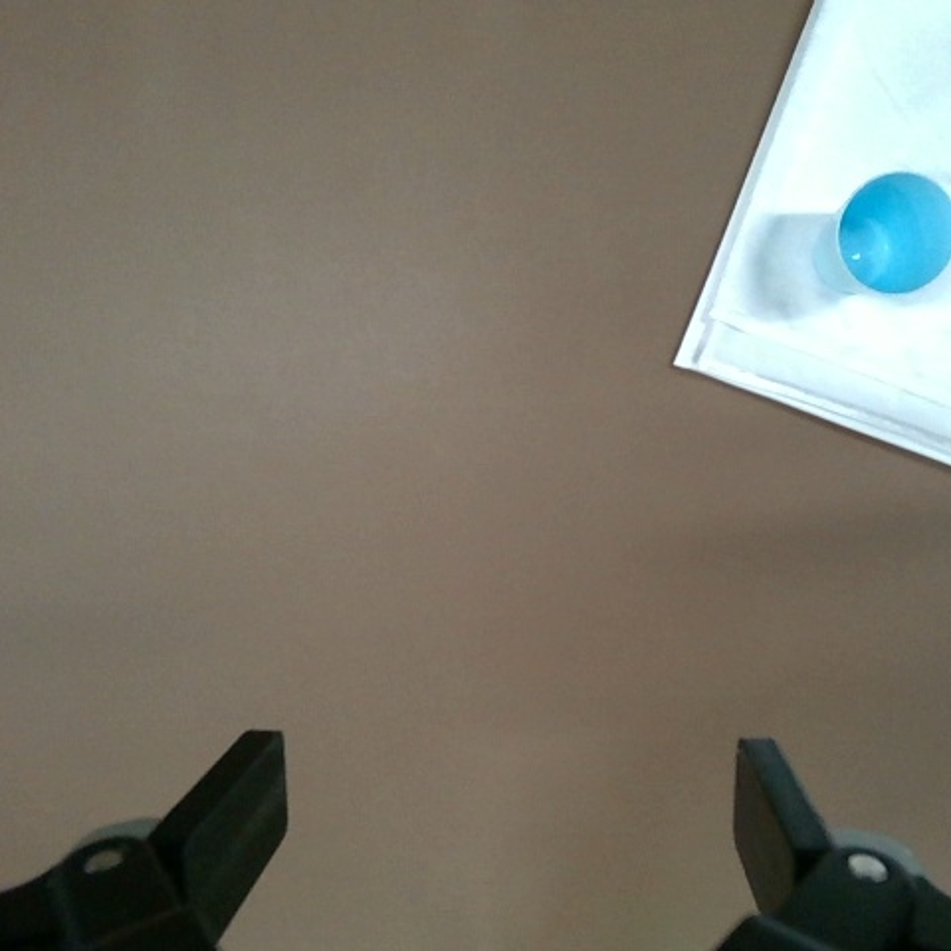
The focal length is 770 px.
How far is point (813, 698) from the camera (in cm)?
61.0
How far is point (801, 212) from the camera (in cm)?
55.5
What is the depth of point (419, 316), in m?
0.577
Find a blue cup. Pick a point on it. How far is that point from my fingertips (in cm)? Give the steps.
Where the fingertips would meet: at (512, 774), depth: about 16.4 cm
Blue cup: at (892, 238), depth: about 54.7 cm
Forward = object depth - fingertip depth = 54.7 - 16.4 = 38.3 cm
Right of the fingertips: about 24.8 cm
Down from the fingertips: about -23.8 cm
Distance = sqrt(forward^2 + right^2 + down^2) = sqrt(38.3^2 + 24.8^2 + (-23.8)^2) = 51.5 cm
